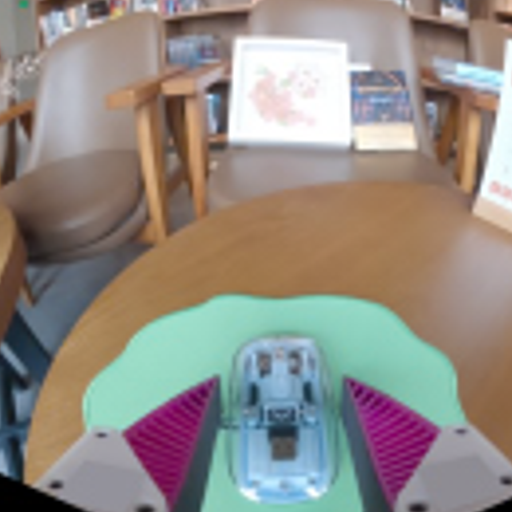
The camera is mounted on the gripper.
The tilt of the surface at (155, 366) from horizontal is 1 degree.
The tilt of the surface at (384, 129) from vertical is 37 degrees.
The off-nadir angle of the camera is 51 degrees.
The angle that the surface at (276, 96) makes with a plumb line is 34 degrees.
